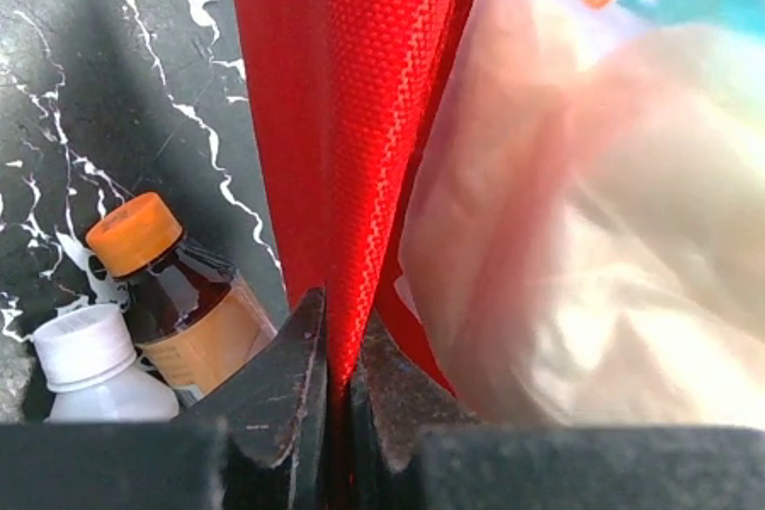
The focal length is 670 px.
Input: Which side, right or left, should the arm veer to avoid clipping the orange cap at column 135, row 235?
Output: Right
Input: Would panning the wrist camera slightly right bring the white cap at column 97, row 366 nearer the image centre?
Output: No
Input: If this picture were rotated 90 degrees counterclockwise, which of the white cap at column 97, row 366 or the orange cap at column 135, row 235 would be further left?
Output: The orange cap
